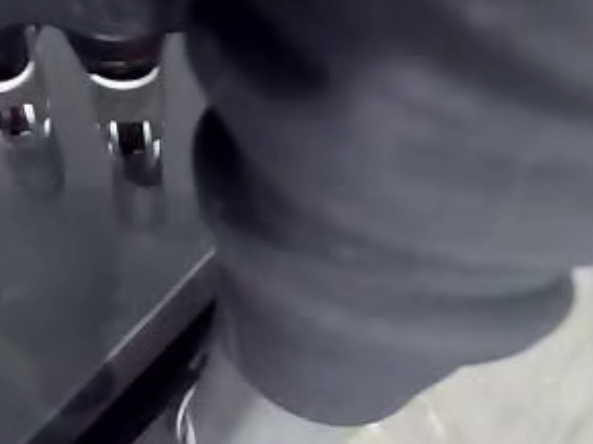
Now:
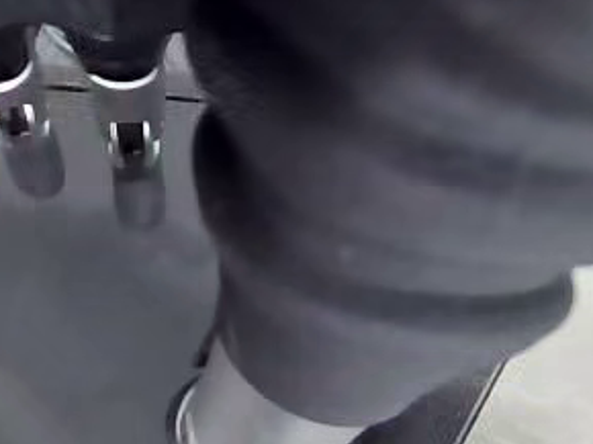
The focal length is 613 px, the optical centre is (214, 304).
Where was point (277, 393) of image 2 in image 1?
on the gripper
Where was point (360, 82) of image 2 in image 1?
on the gripper
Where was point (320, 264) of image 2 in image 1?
on the gripper
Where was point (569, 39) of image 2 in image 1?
on the gripper
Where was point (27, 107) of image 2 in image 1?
on the gripper
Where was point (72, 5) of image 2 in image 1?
on the gripper
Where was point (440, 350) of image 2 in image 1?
on the gripper
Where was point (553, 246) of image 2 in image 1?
on the gripper
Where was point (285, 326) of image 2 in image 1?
on the gripper
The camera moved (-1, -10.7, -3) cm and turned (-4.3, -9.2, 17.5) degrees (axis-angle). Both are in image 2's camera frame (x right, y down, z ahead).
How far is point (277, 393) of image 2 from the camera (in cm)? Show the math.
Same point in image 1: it moves with the camera, so can't triangulate
Estimated depth ≈ 9.2 cm
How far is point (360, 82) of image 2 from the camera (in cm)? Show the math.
Same point in image 1: it moves with the camera, so can't triangulate
Estimated depth ≈ 5.5 cm
